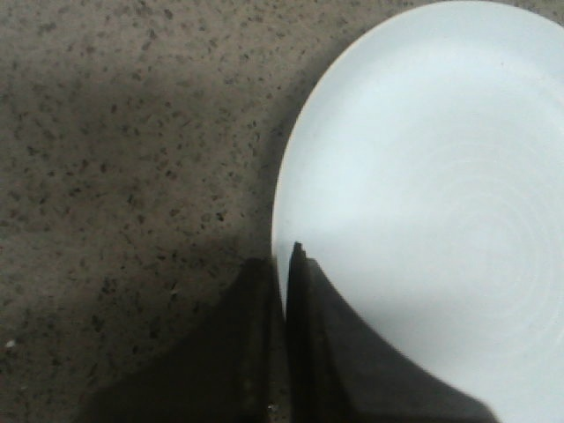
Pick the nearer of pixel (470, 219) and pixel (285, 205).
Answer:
Closer: pixel (285, 205)
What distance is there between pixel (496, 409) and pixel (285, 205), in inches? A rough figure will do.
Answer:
Straight line: 4 in.
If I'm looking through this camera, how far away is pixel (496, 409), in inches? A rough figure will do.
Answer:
Around 6 in.
